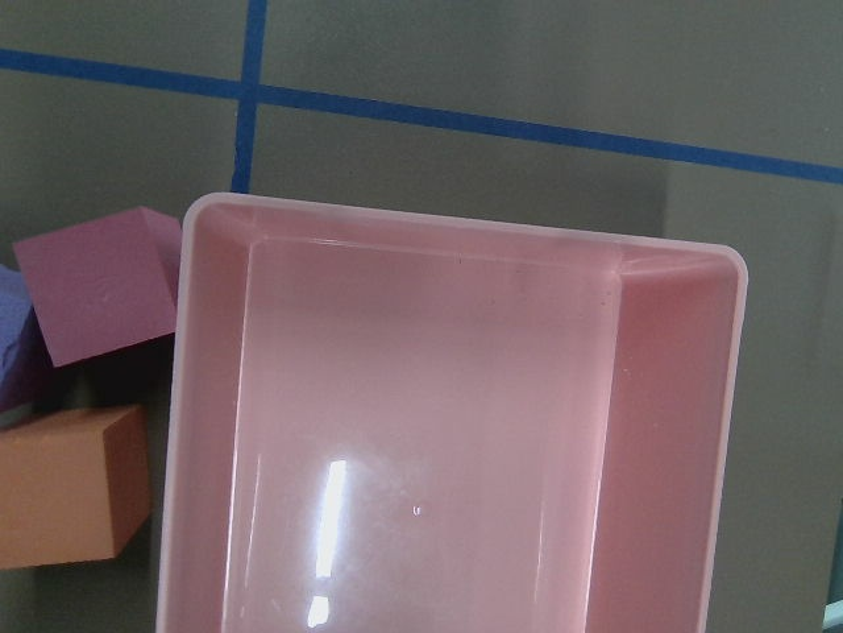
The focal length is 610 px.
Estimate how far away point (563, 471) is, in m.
0.378
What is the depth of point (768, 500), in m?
0.402
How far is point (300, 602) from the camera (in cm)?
36.2
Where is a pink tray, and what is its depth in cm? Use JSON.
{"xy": [449, 425], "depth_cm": 36.6}
